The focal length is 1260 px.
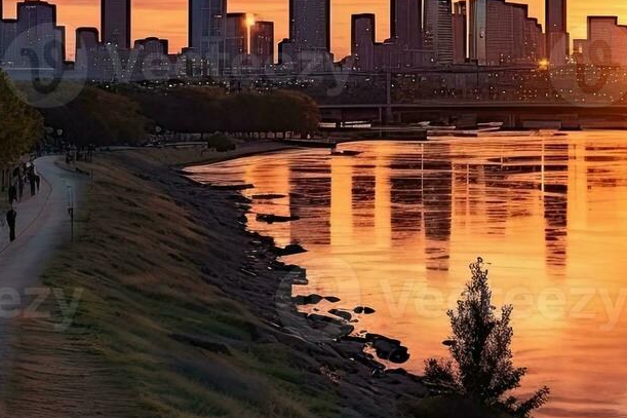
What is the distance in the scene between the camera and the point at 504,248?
7133 centimetres

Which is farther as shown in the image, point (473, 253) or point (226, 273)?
point (473, 253)

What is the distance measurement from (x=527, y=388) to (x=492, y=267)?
2605 centimetres

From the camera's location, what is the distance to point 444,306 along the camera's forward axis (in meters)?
53.4

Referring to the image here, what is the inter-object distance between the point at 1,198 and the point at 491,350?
48.5 meters

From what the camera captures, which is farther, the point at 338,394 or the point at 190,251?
the point at 190,251

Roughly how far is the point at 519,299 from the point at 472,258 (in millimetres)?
12682

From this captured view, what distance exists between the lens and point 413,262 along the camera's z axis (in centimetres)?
6712

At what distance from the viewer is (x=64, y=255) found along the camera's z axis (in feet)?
147

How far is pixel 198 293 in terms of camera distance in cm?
4748

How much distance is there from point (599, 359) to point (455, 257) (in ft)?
86.2

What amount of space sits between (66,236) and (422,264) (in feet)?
70.7

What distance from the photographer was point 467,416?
30.2 meters

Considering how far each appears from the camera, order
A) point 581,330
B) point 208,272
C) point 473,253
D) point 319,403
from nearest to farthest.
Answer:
point 319,403 → point 581,330 → point 208,272 → point 473,253

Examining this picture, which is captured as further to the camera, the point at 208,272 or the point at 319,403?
the point at 208,272

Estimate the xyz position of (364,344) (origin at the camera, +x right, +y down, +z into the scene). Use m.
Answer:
(1.79, 4.64, 43.99)

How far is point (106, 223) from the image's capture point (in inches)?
2305

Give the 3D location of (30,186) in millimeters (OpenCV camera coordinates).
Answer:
(-17355, -1446, 78858)

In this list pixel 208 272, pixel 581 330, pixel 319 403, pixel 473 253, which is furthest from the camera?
pixel 473 253

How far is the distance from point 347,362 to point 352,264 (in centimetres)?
2783

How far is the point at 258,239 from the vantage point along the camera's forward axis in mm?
75973

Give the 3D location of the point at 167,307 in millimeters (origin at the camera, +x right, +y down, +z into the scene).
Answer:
(-4622, 3111, 41033)

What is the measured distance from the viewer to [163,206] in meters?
79.4
